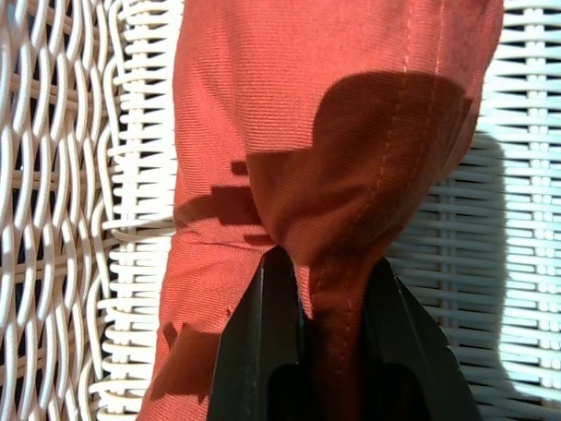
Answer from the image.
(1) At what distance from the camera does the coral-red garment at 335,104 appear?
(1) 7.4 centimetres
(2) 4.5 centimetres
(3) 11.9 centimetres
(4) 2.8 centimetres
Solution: (1)
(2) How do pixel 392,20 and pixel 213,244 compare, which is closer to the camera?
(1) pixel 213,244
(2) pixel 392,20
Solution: (2)
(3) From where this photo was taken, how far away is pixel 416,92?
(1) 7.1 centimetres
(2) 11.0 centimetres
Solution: (1)
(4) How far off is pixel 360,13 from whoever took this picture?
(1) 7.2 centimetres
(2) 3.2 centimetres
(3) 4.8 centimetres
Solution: (1)
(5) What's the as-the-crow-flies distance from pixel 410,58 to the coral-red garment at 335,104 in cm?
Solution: 1.7 centimetres.
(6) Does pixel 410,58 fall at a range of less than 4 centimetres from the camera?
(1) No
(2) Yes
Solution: (1)
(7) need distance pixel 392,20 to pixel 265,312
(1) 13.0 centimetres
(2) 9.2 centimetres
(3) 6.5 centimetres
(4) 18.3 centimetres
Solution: (3)
